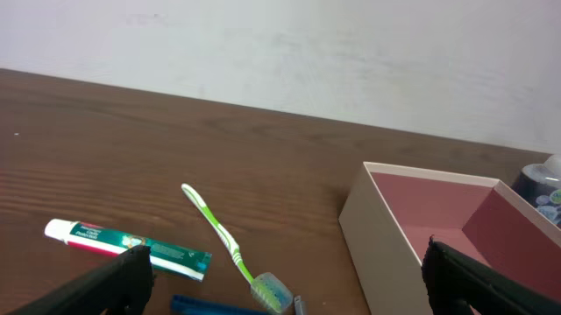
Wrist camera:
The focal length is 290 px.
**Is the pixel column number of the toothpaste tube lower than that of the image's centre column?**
yes

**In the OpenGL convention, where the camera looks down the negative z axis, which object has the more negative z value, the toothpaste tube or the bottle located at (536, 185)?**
the bottle

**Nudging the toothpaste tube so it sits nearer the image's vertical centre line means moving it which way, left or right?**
right

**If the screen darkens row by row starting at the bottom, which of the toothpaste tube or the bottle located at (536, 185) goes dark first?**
the toothpaste tube

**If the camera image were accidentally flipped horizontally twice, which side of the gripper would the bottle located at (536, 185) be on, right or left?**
right

